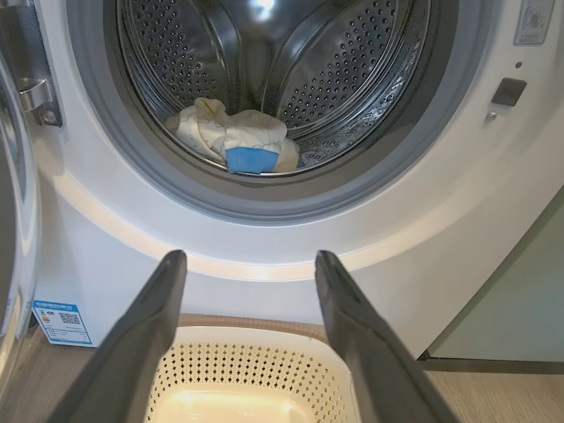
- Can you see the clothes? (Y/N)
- Y
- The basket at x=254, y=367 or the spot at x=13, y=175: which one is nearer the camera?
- the spot at x=13, y=175
